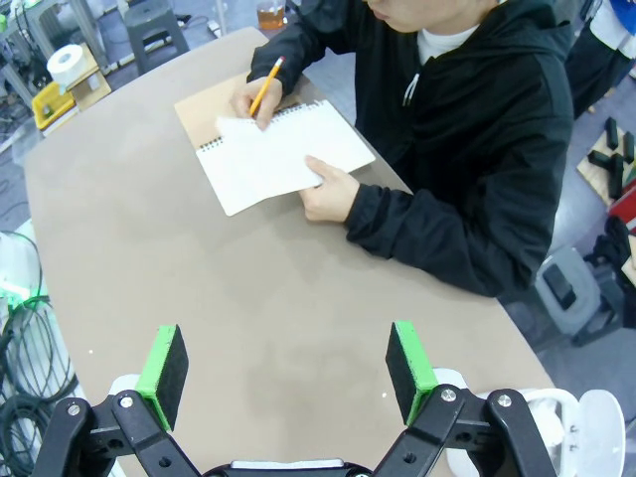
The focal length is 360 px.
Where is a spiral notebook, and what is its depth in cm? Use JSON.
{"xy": [252, 164], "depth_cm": 56.2}
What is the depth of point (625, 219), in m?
1.41
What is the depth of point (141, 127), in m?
0.60
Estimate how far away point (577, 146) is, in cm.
172.8
